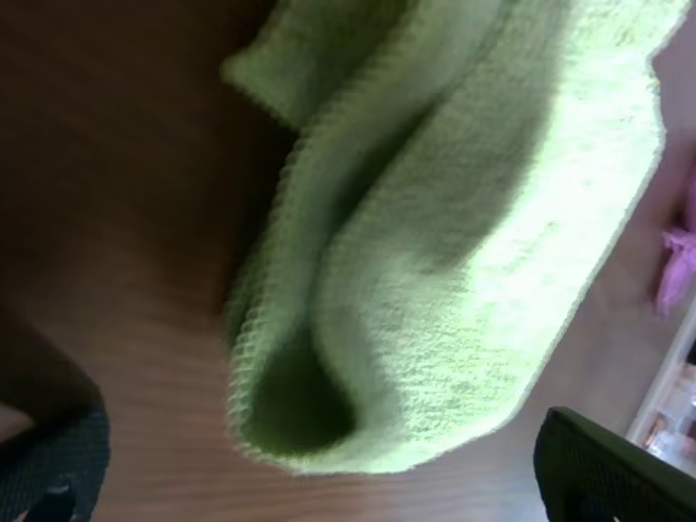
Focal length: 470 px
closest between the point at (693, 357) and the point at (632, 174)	The point at (632, 174)
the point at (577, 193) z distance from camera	143mm
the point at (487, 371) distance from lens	155mm
